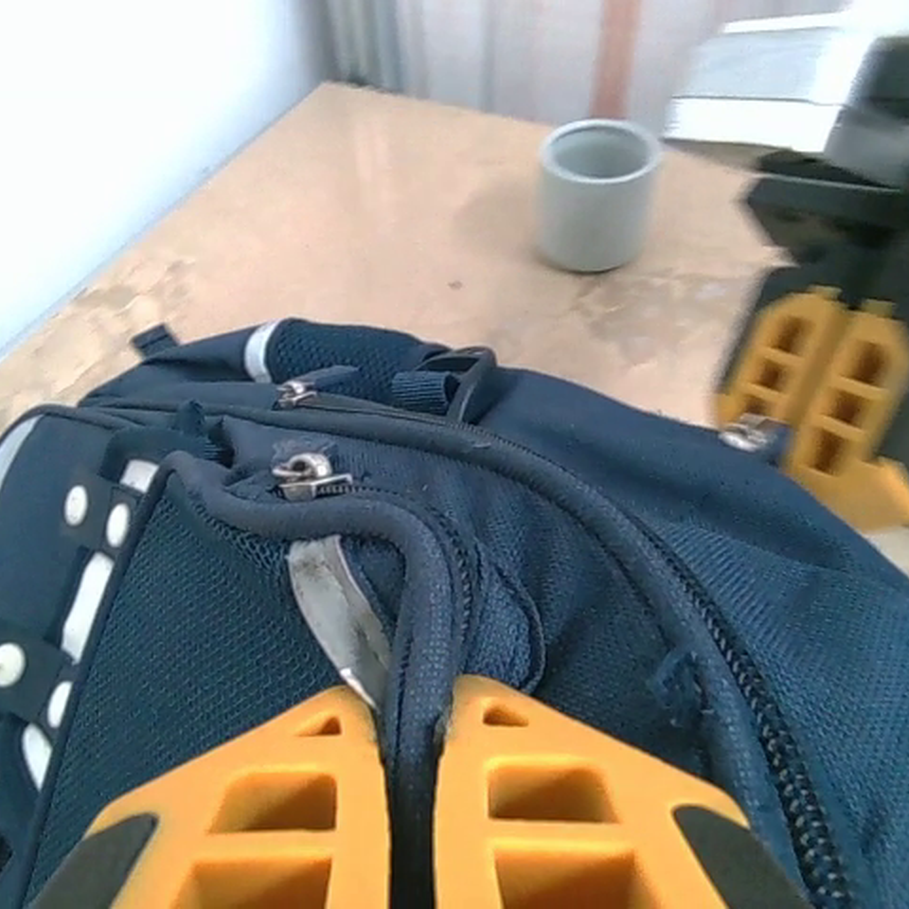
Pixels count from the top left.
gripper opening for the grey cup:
7.2 cm
